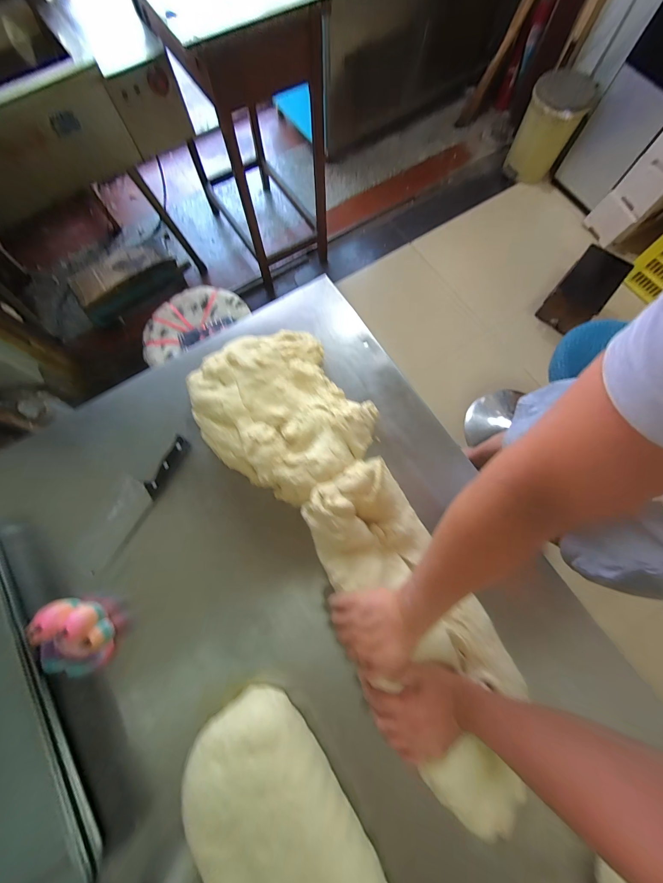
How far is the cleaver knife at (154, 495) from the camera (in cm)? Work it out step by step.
Edge pixels: (188, 441), (109, 559)
True size across the view ~ 28.5 cm
Apparent size = sqrt((188 - 109)**2 + (559 - 441)**2) = 142 px
Focal length ~ 310 px
Depth = focal length * true size / apparent size = 310 * 28.5 / 142 = 62.2 cm
